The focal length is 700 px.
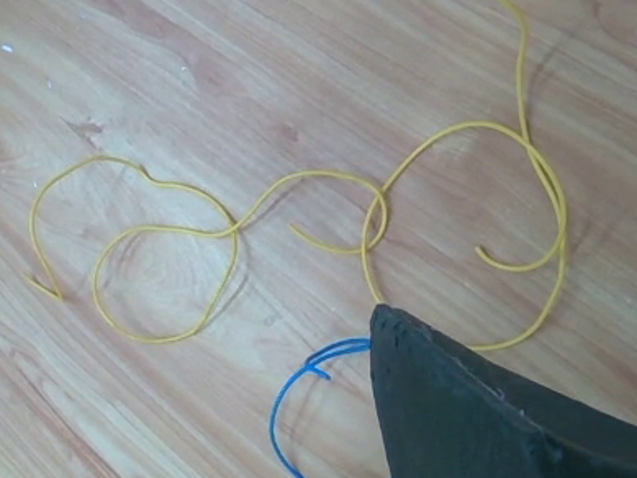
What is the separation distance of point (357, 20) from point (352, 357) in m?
0.142

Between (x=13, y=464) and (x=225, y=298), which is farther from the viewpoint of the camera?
(x=13, y=464)

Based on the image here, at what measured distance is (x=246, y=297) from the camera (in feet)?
1.057

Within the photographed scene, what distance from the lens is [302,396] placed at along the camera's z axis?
0.315 metres

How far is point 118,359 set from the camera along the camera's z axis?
0.345 m

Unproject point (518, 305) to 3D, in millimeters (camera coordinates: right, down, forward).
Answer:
(73, 25, 286)

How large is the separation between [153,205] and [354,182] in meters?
0.100

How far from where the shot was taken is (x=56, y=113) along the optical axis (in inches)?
13.97

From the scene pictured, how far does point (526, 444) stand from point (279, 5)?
265 mm

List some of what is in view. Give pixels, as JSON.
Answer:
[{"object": "yellow wire", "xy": [469, 125]}]

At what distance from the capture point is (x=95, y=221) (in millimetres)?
348

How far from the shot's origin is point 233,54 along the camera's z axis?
32.1cm

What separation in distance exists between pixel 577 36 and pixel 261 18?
12.7 centimetres

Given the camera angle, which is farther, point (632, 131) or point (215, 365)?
point (215, 365)

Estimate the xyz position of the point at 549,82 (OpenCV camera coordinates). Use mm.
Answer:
(83, -58, 281)

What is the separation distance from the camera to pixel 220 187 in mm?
325

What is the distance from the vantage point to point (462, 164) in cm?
29.1

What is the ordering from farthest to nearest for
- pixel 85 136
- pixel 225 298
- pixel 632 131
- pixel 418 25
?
pixel 85 136 > pixel 225 298 > pixel 418 25 > pixel 632 131
